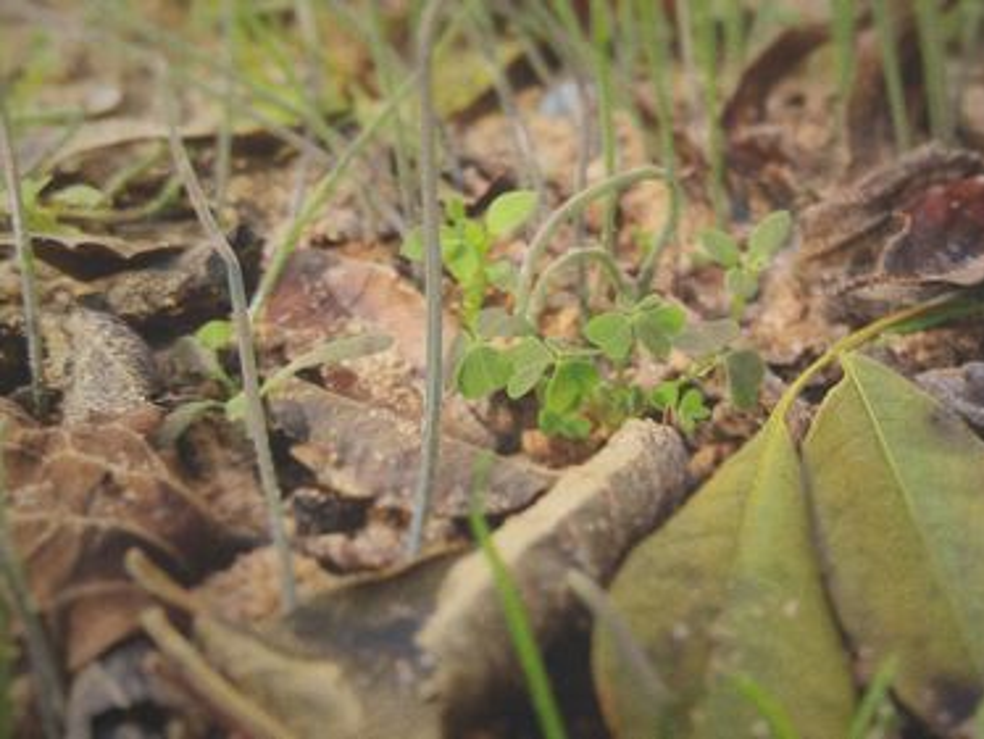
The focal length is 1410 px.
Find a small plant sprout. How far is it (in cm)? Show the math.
Pixel: (243, 358)
Edges: (169, 101), (295, 600)
Apparent size = √((295 − 169)² + (600 − 101)²) = 515 px
Physical size ≈ 6.8 cm
Depth = focal length × physical size / apparent size = 1410 × 6.8 / 515 = 18.6 cm
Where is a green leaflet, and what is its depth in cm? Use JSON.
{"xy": [937, 550], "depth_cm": 18.2}
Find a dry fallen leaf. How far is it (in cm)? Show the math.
Pixel: (390, 453)
Edges: (272, 416), (530, 500)
Apparent size = √((530 − 272)² + (500 − 416)²) = 271 px
Physical size ≈ 3.9 cm
Depth = focal length × physical size / apparent size = 1410 × 3.9 / 271 = 20.3 cm
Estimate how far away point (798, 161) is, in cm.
27.8
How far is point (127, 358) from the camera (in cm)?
21.5
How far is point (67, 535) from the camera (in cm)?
18.1
